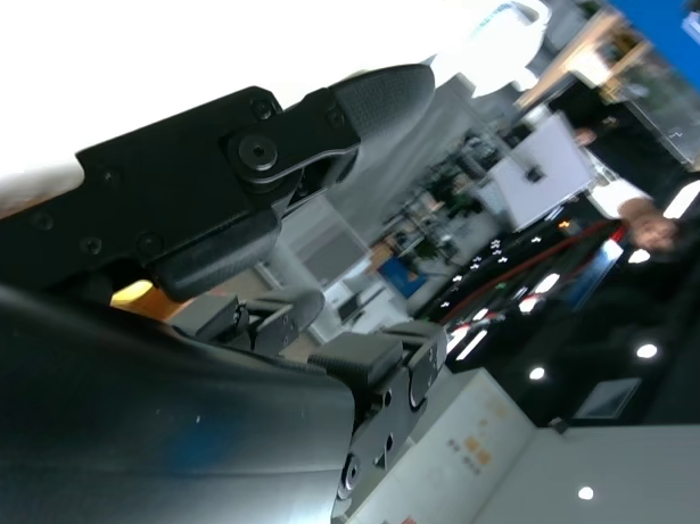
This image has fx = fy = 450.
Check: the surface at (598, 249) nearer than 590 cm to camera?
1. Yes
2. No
1
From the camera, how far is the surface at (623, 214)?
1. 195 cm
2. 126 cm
1
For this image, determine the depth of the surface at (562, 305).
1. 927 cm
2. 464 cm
2
